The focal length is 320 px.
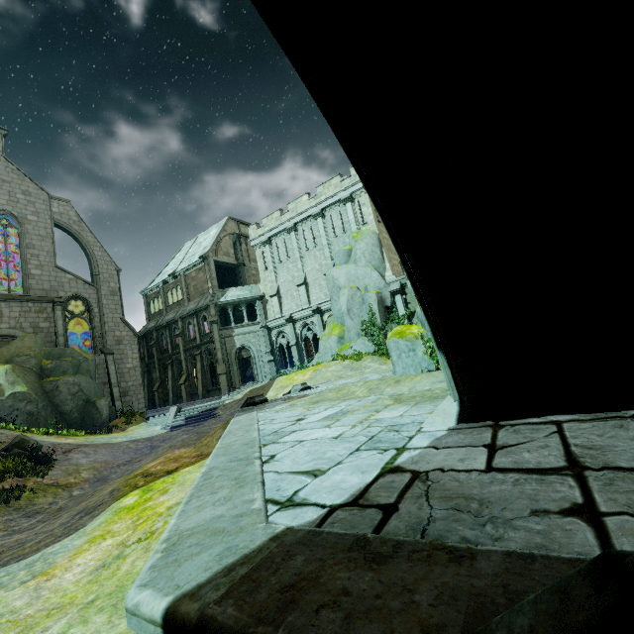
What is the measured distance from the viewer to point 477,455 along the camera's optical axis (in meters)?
2.46

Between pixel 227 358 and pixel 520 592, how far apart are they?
31.4 m

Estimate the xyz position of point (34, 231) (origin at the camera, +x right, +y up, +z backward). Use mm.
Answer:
(-22974, 6961, -25750)

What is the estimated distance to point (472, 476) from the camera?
6.85 ft

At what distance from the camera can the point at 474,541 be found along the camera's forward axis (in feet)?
4.76

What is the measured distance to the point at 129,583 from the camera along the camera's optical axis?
3.63 metres

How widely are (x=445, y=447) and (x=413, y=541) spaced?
149 centimetres

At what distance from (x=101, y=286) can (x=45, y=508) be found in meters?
23.6

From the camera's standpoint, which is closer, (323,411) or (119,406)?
(323,411)

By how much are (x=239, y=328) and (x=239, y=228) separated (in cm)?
1419

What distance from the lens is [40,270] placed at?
25.4 m

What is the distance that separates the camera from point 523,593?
3.49 feet

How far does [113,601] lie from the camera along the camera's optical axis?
3.35 meters

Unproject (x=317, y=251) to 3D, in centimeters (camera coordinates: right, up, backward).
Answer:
(5, 614, -2955)

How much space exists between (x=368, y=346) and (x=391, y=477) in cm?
2124

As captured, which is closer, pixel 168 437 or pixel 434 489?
pixel 434 489

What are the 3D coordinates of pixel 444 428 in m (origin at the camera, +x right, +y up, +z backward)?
(1.37, -1.20, -3.42)

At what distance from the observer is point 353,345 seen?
78.1 feet

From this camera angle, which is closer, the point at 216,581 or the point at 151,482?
the point at 216,581

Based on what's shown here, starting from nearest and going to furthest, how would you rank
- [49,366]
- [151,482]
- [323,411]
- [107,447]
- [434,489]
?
1. [434,489]
2. [323,411]
3. [151,482]
4. [107,447]
5. [49,366]

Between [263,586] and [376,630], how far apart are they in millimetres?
575

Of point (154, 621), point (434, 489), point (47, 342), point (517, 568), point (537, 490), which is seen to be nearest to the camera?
point (517, 568)

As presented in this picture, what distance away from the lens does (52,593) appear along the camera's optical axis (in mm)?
3912
